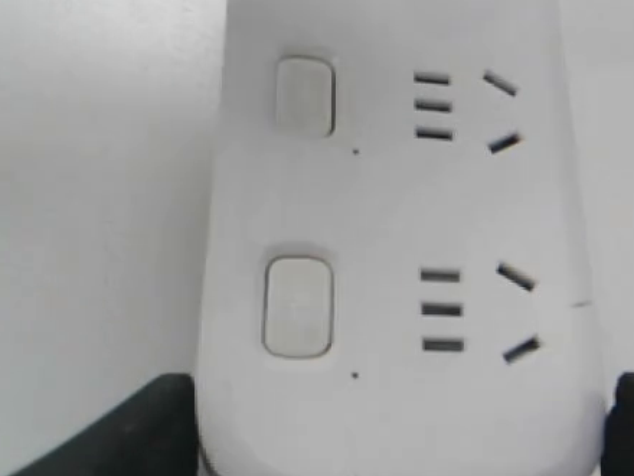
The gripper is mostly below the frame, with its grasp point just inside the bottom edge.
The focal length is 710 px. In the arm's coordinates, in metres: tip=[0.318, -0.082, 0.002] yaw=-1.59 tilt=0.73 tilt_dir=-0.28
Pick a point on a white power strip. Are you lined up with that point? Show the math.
White power strip: pixel (396, 362)
Where the gripper would land if lowered vertically: (409, 454)
Error right in the image ≈ -0.006 m
Error up in the image ≈ 0.012 m
Image right, in the arm's axes = (cos(yaw), sin(yaw)) = (cos(-1.59), sin(-1.59)) = (-0.019, -1.000)
Image up, in the arm's axes = (-sin(yaw), cos(yaw)) = (1.000, -0.019)
Move = error right × image right + error up × image up = -0.006 × (-0.019, -1.000) + 0.012 × (1.000, -0.019) = (0.012, 0.006) m
New position = tip + move = (0.318, -0.082) + (0.012, 0.006) = (0.330, -0.076) m
Length of the move = √(0.012² + 0.006²) = 0.013 m
Lined up (within 0.02 m)? 0.013 < 0.02, so yes
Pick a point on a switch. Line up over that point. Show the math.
Switch: pixel (297, 305)
Where the gripper would land if lowered vertically: (409, 454)
Error right in the image ≈ -0.021 m
Error up in the image ≈ 0.021 m
Image right, in the arm's axes = (cos(yaw), sin(yaw)) = (cos(-1.59), sin(-1.59)) = (-0.019, -1.000)
Image up, in the arm's axes = (-sin(yaw), cos(yaw)) = (1.000, -0.019)
Move = error right × image right + error up × image up = -0.021 × (-0.019, -1.000) + 0.021 × (1.000, -0.019) = (0.021, 0.021) m
New position = tip + move = (0.318, -0.082) + (0.021, 0.021) = (0.339, -0.061) m
Length of the move = √(0.021² + 0.021²) = 0.030 m
Already lined up (within 0.02 m)? 0.030 ≥ 0.02, so no
